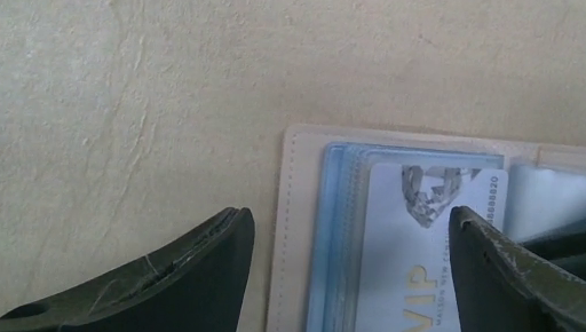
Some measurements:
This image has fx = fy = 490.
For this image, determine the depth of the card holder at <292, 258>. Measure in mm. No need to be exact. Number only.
177
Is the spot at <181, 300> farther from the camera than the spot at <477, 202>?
Nope.
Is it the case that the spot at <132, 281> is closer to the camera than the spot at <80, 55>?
Yep.
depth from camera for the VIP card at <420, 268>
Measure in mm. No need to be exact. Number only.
174
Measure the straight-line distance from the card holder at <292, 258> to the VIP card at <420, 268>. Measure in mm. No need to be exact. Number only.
46
